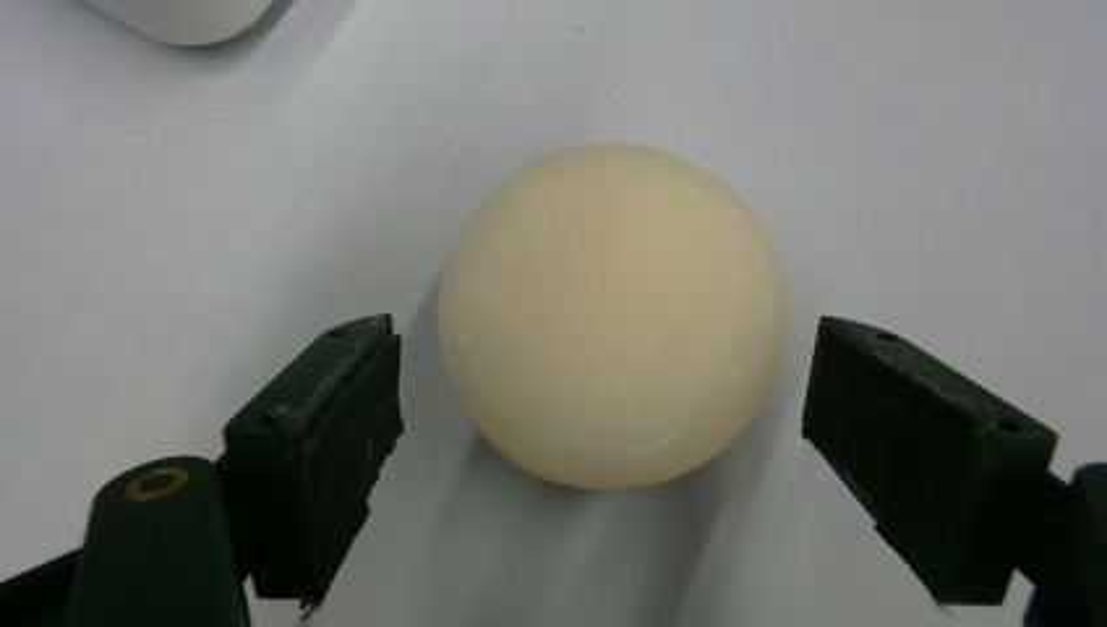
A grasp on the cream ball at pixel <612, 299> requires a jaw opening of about 6.2 cm.
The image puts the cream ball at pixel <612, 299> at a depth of 9.9 cm.
